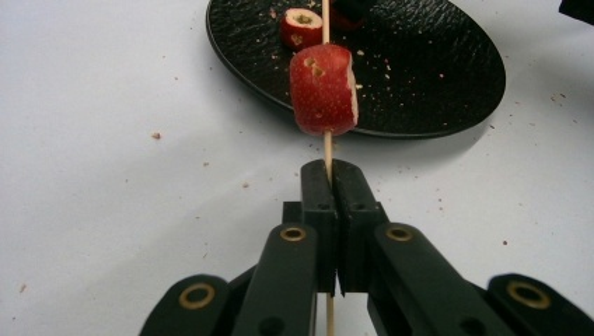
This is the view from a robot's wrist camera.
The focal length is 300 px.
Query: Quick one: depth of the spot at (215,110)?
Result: Approx. 17.7 cm.
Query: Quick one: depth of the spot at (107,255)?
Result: Approx. 12.3 cm.
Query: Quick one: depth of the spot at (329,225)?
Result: Approx. 7.7 cm.
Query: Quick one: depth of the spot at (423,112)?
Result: Approx. 17.7 cm.
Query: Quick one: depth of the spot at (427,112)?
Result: Approx. 17.7 cm.
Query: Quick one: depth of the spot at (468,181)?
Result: Approx. 17.3 cm.
